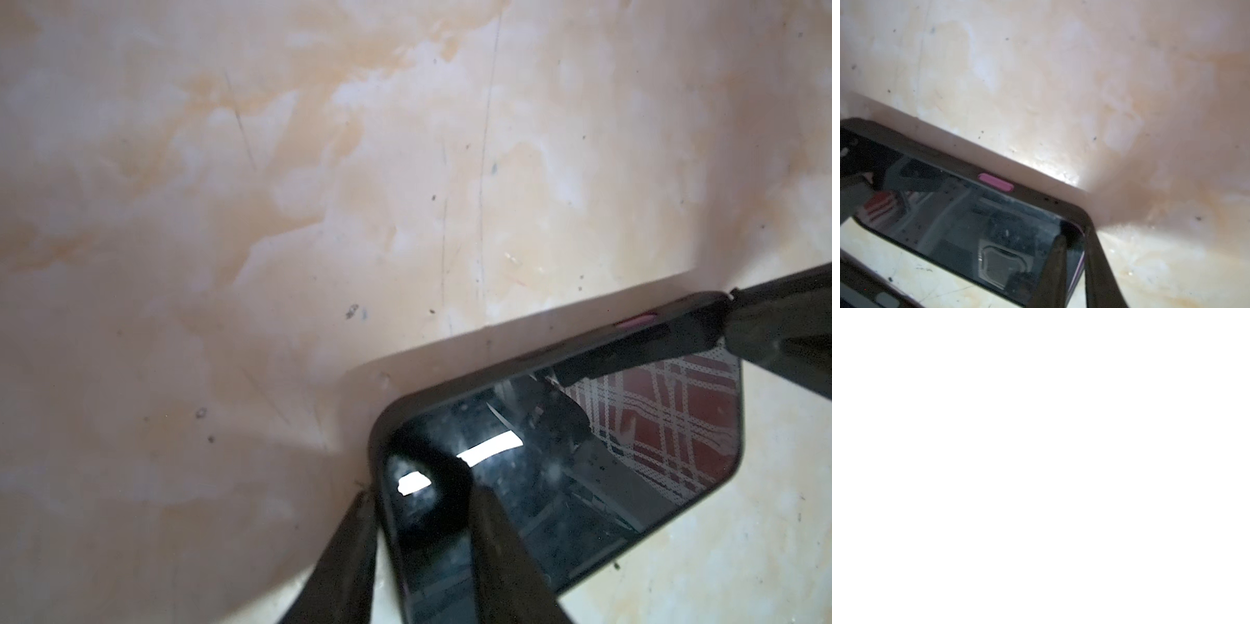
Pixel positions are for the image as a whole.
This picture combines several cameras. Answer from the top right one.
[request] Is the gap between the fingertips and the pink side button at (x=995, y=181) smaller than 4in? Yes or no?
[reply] yes
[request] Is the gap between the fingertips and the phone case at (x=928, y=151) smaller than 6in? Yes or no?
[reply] yes
